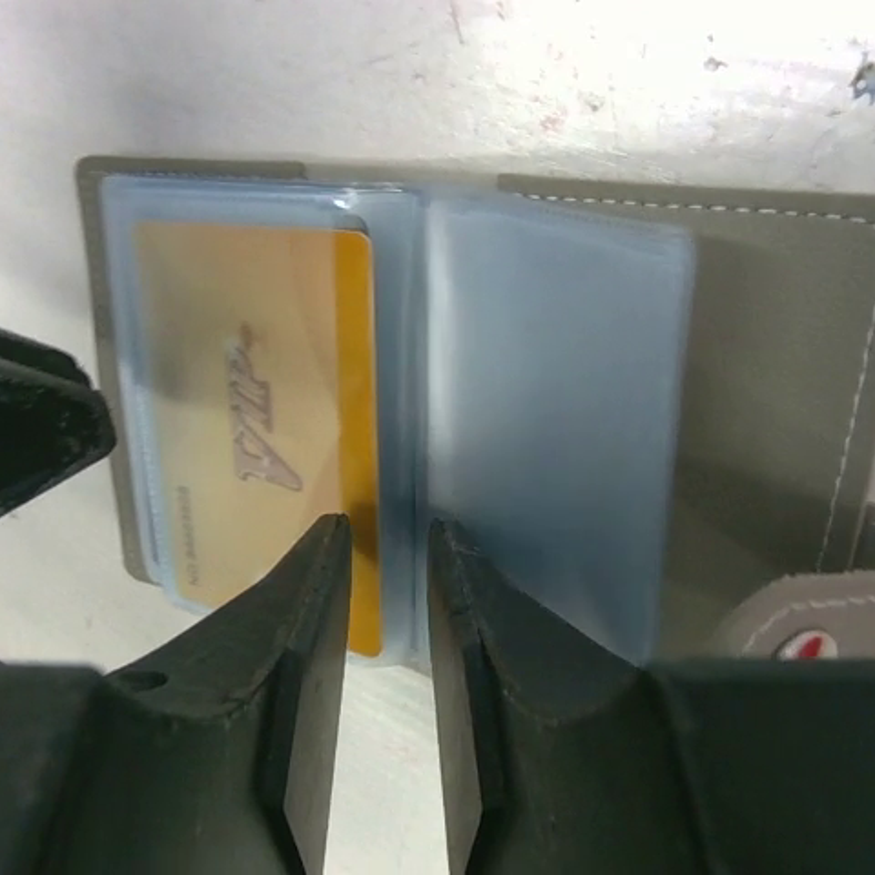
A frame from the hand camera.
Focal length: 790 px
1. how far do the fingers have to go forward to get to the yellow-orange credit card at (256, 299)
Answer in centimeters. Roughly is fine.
3 centimetres.
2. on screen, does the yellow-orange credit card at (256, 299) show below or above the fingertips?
Above.
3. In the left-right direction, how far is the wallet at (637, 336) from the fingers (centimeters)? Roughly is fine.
Right: 4 centimetres.
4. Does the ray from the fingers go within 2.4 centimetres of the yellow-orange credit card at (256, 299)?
No.
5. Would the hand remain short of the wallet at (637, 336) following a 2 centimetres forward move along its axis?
No.
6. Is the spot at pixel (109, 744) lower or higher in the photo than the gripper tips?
Lower.
